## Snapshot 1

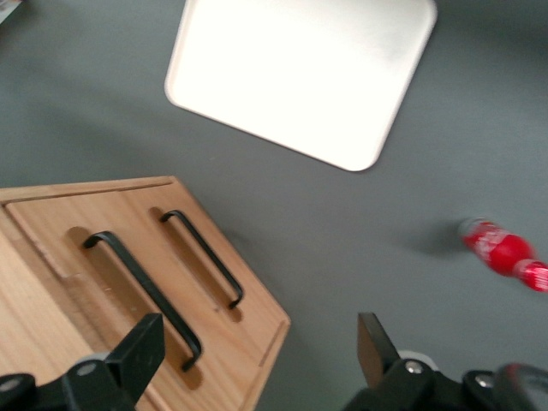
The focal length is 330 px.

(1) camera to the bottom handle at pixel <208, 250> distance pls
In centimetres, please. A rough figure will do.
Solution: 47
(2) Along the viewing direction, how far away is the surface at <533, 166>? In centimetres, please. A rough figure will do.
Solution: 47
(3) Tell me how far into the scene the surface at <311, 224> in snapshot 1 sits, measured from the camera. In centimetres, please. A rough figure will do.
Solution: 57
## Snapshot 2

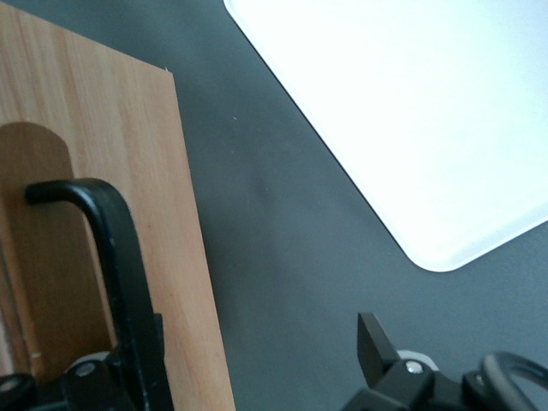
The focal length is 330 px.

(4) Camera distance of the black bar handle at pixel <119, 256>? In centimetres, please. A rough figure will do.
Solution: 10
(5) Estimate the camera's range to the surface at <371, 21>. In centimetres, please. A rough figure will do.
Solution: 32
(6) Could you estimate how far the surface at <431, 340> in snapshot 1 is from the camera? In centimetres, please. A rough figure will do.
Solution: 55
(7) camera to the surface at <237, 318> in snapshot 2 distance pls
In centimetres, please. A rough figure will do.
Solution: 42
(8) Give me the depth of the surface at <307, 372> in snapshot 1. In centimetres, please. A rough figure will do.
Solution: 62
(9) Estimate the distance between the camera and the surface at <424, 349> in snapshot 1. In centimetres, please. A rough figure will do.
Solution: 56
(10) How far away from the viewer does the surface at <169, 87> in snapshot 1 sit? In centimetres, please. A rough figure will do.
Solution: 59
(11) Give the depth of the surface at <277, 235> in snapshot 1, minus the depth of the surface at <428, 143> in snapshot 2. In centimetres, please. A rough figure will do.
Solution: 26
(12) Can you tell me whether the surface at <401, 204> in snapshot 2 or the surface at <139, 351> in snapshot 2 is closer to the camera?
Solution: surface at <139, 351> in snapshot 2
